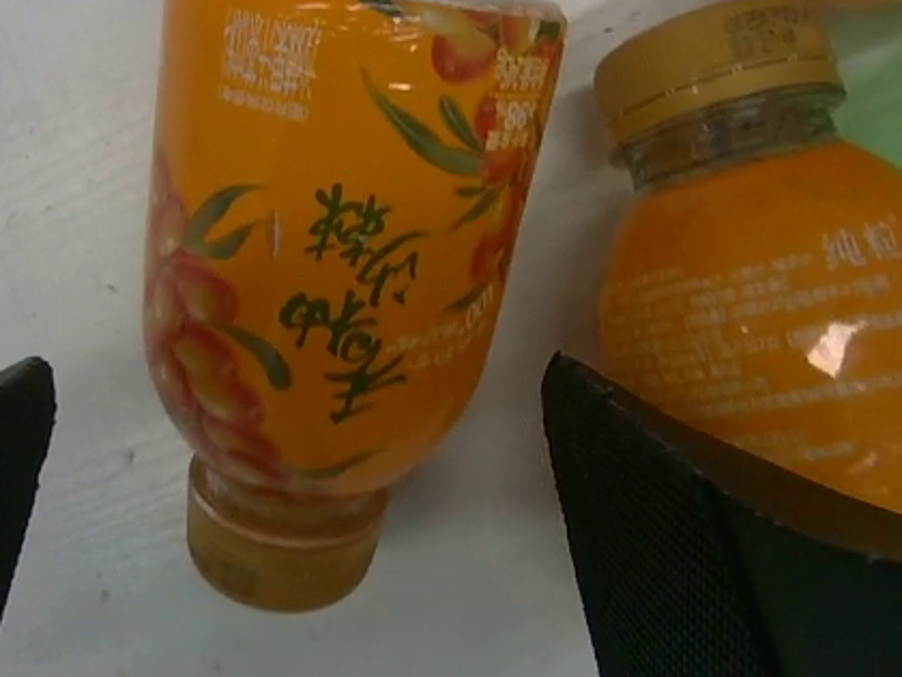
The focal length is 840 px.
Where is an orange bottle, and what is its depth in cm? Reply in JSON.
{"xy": [355, 110], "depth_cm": 10.9}
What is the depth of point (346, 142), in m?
0.111
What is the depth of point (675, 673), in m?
0.094
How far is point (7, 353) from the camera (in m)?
0.195
